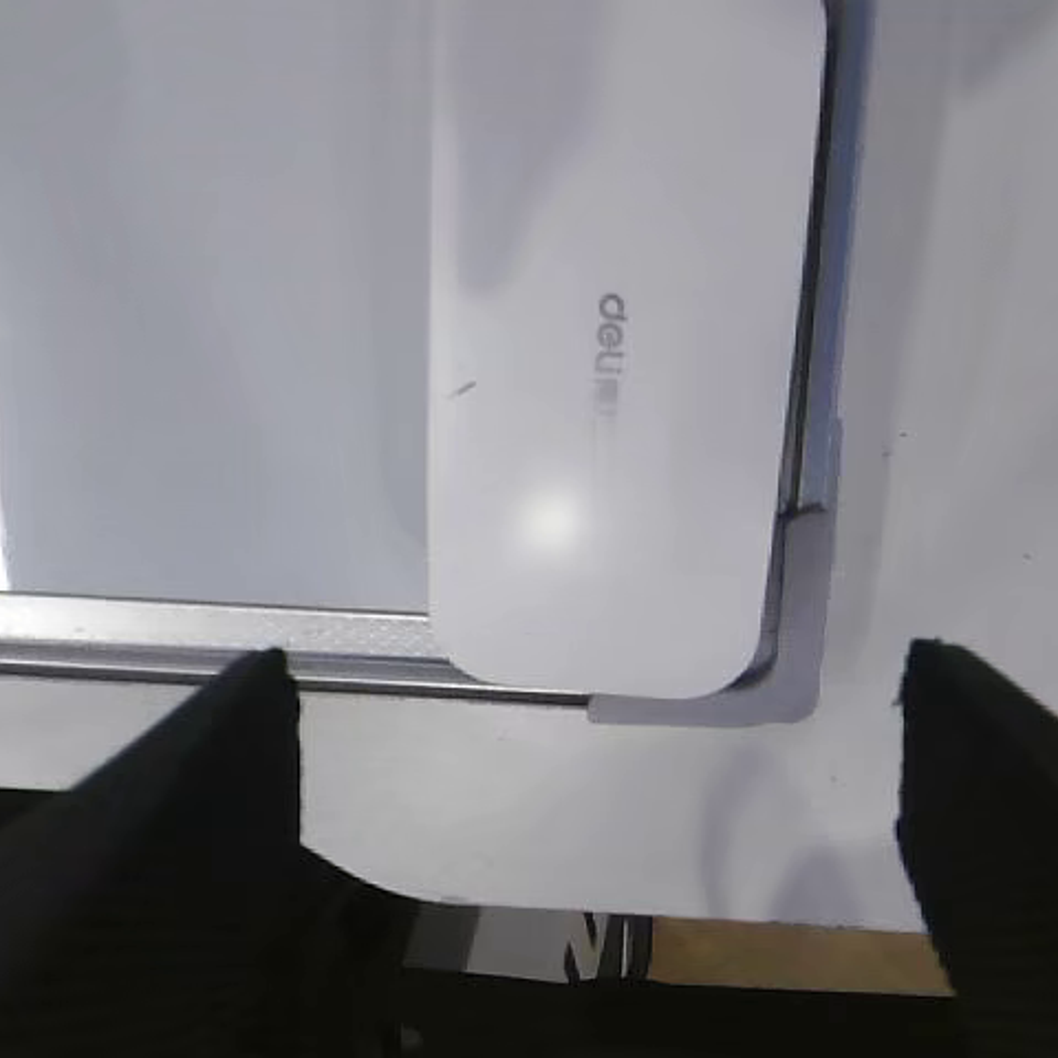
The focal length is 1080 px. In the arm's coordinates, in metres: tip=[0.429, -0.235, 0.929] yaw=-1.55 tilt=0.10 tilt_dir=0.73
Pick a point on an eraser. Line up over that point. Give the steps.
Eraser: at (622, 331)
Where the gripper would land: (614, 493)
Gap right in the image ~ 0.001 m
Gap up in the image ~ 0.028 m
Image right, in the arm's axes = (cos(yaw), sin(yaw)) = (cos(-1.55), sin(-1.55)) = (0.021, -1.000)
Image up, in the arm's axes = (-sin(yaw), cos(yaw)) = (1.000, 0.021)
Move = gap right * image right + gap up * image up = 0.001 * (0.021, -1.000) + 0.028 * (1.000, 0.021) = (0.028, 0.000) m
Goal = tip + move = (0.429, -0.235) + (0.028, 0.000) = (0.457, -0.235) m
Length of the move = sqrt(0.028**2 + 0.000**2) = 0.028 m
Lined up before the move (within 0.02 m)? 0.028 >= 0.02, so no
